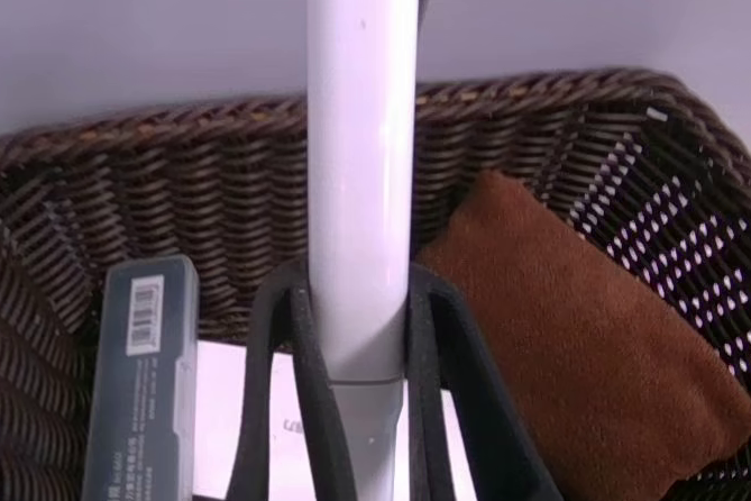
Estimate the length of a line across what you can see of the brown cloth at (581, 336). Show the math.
Real size ≈ 13.1 cm
Edges: (474, 182), (681, 480)
Apparent size = √((681 - 474)² + (480 - 182)²) = 363 px
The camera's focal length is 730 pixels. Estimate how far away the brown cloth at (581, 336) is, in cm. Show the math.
Depth = focal length · real size / apparent size = 730 · 13.1 / 363 = 26.3 cm
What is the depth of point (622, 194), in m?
0.312
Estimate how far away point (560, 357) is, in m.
0.260
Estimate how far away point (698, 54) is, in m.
0.293
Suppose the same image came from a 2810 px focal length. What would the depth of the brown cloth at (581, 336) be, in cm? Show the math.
Depth = focal length · real size / apparent size = 2810 · 13.1 / 363 = 101.4 cm
